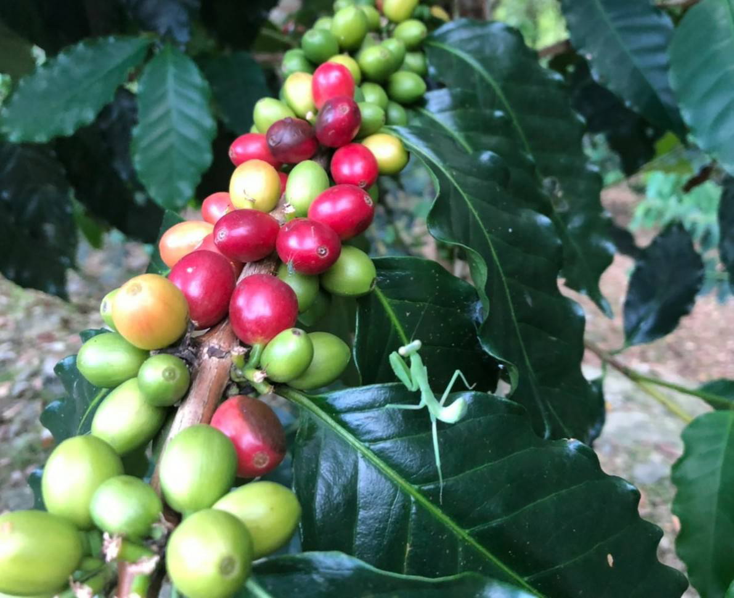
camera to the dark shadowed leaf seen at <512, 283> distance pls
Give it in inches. 7.5 in
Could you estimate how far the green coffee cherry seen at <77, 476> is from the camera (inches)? 4.8 in
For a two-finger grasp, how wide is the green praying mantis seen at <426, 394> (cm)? 1.6 cm
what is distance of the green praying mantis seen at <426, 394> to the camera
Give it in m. 0.151 m
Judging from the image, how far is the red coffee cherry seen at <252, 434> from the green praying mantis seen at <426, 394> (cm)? 3.4 cm
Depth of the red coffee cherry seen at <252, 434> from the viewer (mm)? 137 mm
